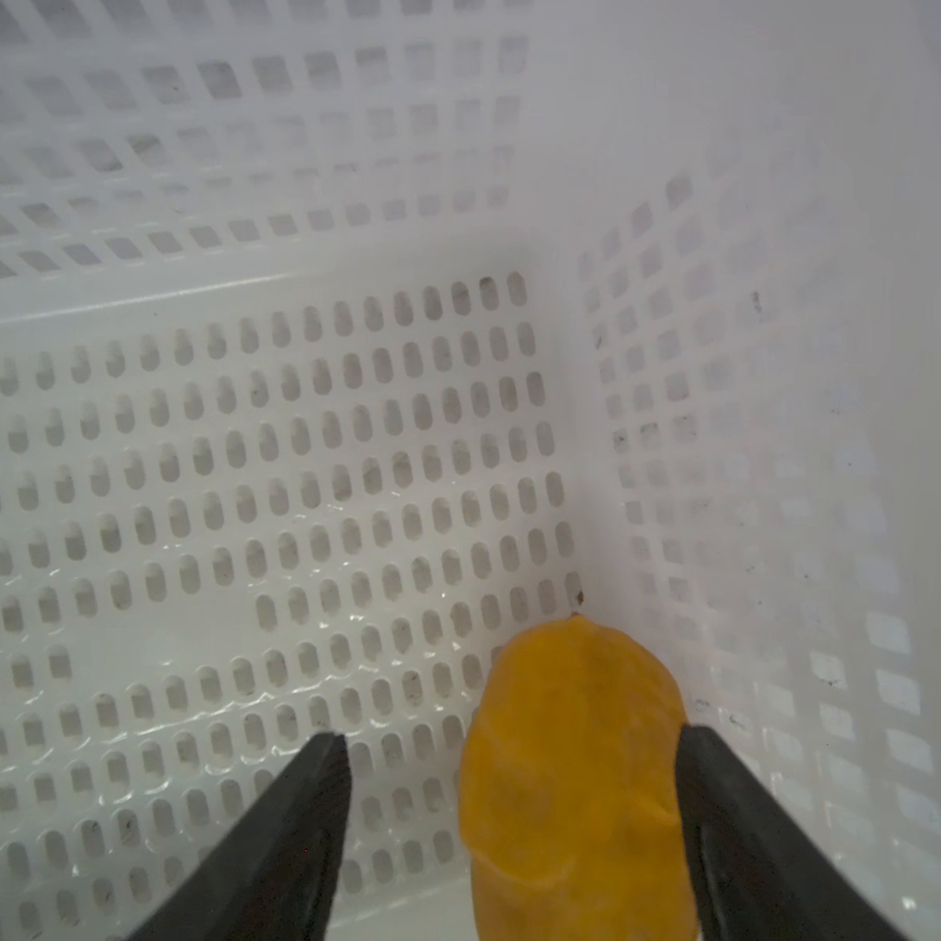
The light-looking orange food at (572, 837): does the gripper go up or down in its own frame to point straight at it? down
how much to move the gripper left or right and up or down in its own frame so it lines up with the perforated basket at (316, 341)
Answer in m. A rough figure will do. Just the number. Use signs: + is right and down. -0.06, -0.04
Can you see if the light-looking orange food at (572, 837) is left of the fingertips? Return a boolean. False
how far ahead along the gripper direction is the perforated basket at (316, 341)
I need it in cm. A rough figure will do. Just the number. 11
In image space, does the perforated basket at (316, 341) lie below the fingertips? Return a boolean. False
